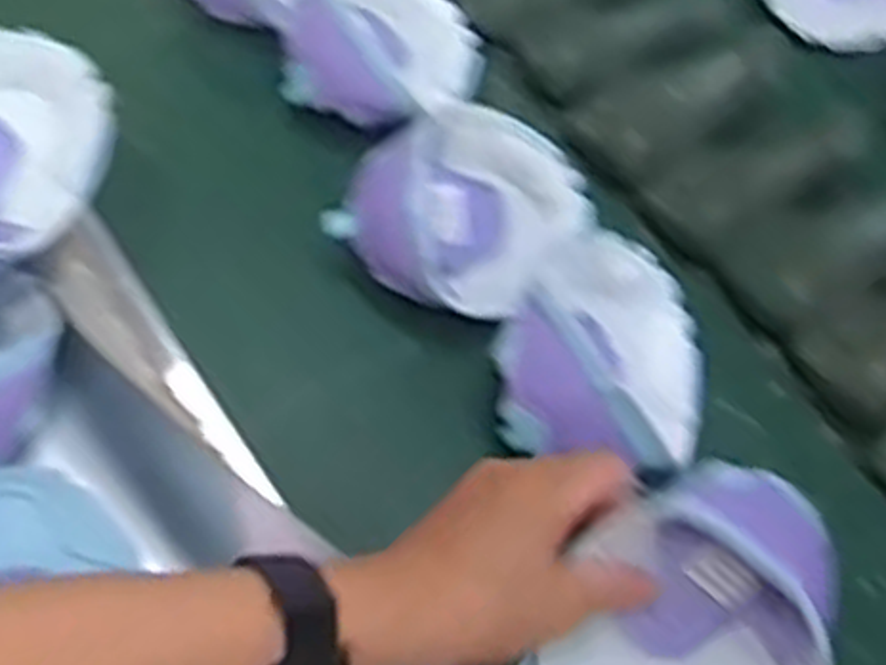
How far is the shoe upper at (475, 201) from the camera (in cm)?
78.6
